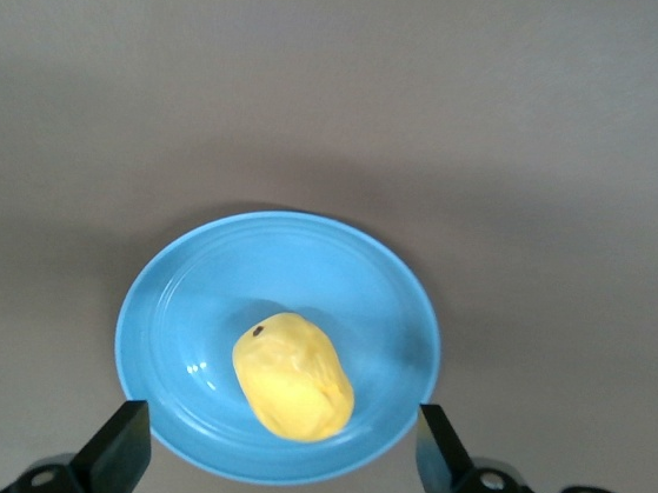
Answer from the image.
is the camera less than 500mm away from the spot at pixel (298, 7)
yes

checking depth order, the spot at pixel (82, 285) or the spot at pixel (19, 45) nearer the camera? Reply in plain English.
Closer: the spot at pixel (19, 45)

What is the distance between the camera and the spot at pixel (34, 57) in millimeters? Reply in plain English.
The spot at pixel (34, 57) sits about 231mm away.

